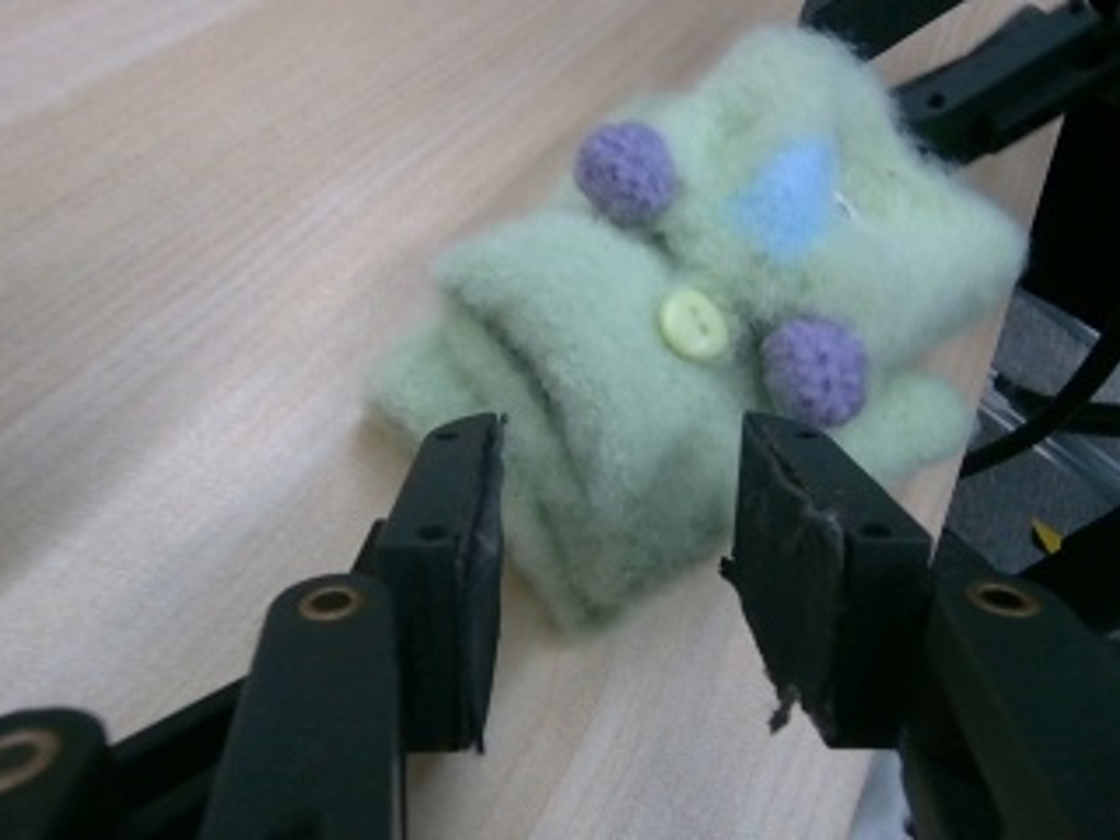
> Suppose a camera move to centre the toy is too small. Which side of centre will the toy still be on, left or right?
right
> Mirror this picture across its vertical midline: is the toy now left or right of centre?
left
